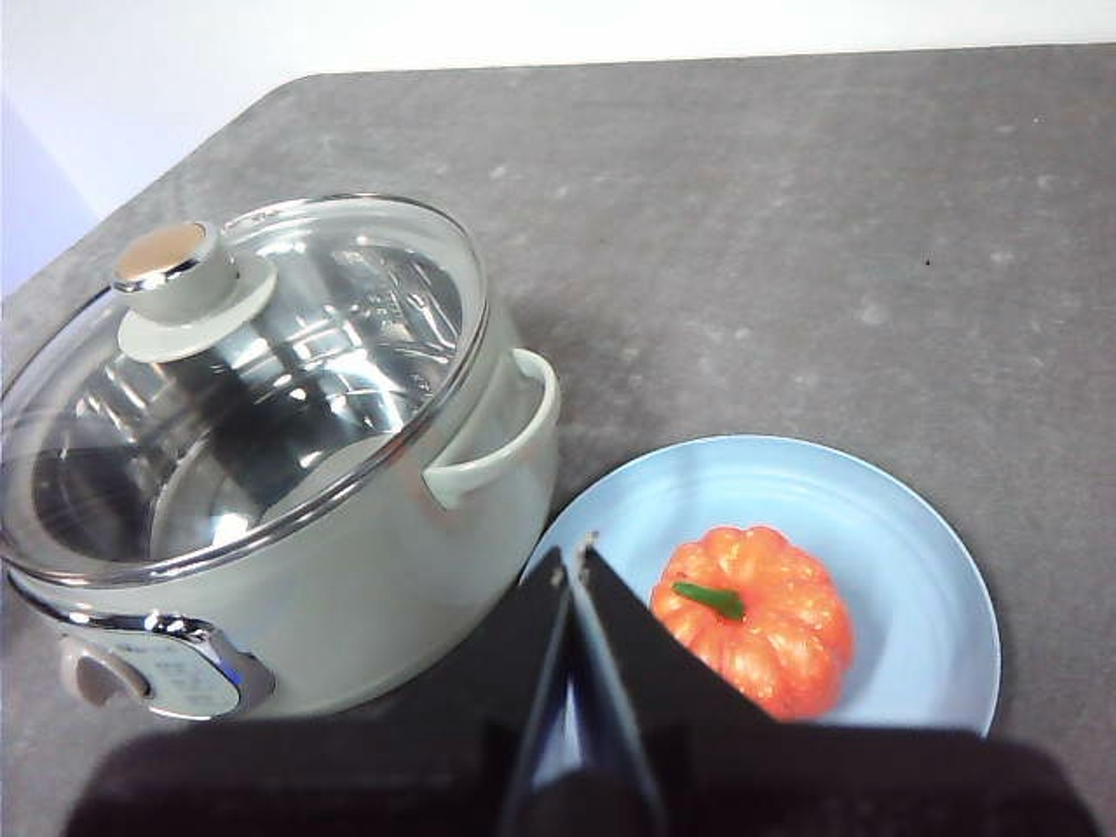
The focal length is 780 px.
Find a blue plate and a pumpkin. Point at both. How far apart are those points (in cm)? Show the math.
Blue plate: at (925, 670), depth ≈ 32.1 cm
Pumpkin: at (741, 597), depth ≈ 30.4 cm
Offset in the image plane ≈ 8.5 cm
Depth offset = 32.1 − 30.4 = 1.7 cm
Total distance = √(offset in the image plane² + depth offset²) = √(8.5² + 1.7²) = 8.7 cm
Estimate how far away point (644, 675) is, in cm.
8.8
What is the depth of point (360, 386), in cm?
46.4
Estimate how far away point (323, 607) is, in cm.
30.1
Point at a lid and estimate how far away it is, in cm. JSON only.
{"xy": [257, 358], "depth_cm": 44.2}
